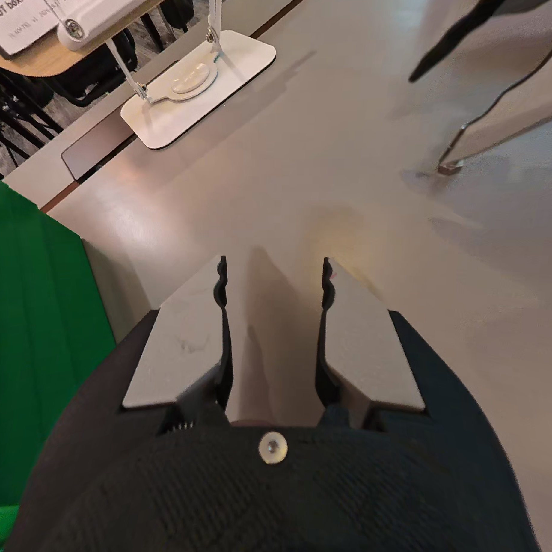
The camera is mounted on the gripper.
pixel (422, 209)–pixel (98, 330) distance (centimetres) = 29
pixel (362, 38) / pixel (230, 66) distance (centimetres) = 18
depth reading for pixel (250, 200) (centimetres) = 25
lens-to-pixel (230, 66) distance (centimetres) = 36
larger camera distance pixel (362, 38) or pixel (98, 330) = pixel (362, 38)
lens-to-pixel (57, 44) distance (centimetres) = 21
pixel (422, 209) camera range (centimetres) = 20
